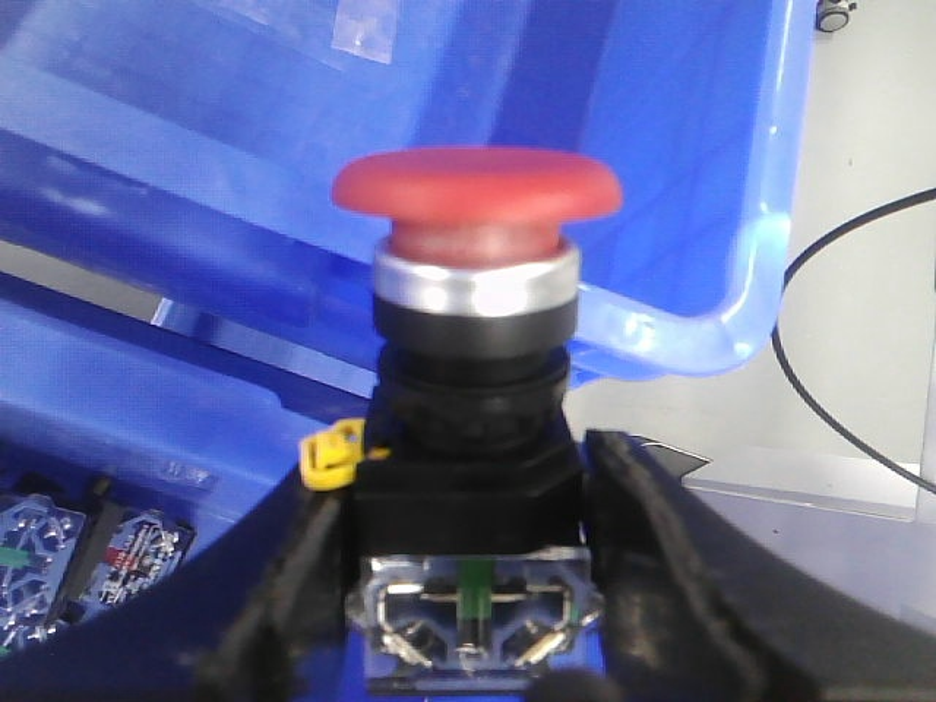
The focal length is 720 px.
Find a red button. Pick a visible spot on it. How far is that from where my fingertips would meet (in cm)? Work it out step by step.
Where the fingertips would meet: pixel (466, 526), depth ≈ 11.6 cm
Red button: pixel (465, 205), depth ≈ 8.6 cm
Ahead = object depth - fingertip depth = 8.6 - 11.6 = -3.0 cm
Right of the fingertips ≈ 0.0 cm
Down from the fingertips ≈ -4.7 cm
Total distance = √(ahead² + right² + down²) = √((-3.0)² + 0.0² + (-4.7)²) = 5.6 cm
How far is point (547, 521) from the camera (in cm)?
9.8
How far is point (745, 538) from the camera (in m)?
0.08
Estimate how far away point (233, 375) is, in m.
0.15
